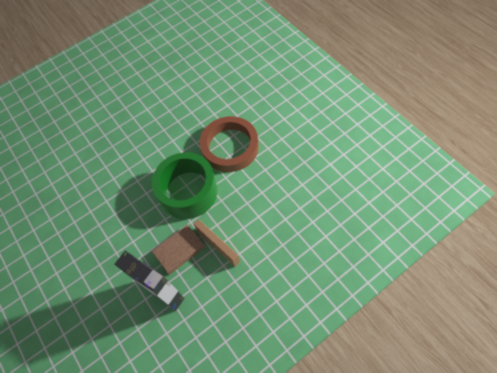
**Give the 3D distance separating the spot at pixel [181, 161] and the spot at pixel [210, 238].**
14 cm.

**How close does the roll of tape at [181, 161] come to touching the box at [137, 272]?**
10 cm.

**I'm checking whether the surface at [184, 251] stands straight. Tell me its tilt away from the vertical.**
90°.

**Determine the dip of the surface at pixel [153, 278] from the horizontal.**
0°.

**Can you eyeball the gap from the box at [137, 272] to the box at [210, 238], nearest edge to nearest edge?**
9 cm.

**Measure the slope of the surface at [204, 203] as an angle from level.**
90°.

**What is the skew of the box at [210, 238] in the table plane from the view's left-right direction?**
44°.

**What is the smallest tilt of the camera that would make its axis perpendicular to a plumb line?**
63°.

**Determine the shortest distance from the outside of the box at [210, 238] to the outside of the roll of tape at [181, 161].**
2 cm.

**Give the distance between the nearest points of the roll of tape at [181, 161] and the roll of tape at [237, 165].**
1 cm.

